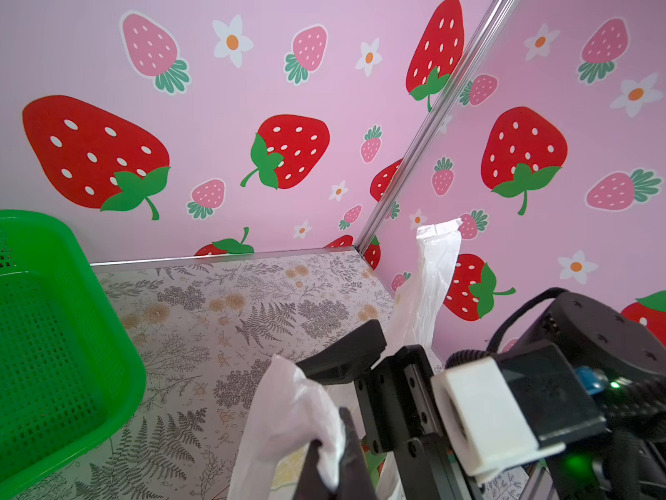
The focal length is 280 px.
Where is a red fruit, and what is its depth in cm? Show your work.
Location: (93, 150)
Edges: (74, 202), (111, 113)
Span in the image = sqrt((111 - 74)^2 + (202 - 113)^2) = 96 px
Real span ≈ 15.6 cm
Distance from the camera = focal length * real span / span in the image = 280 * 15.6 / 96 = 45.5 cm
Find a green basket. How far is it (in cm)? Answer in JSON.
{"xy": [45, 368], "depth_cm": 39.0}
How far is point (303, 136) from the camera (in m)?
0.616
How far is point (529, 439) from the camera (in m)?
0.094
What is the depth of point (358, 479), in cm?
6.4
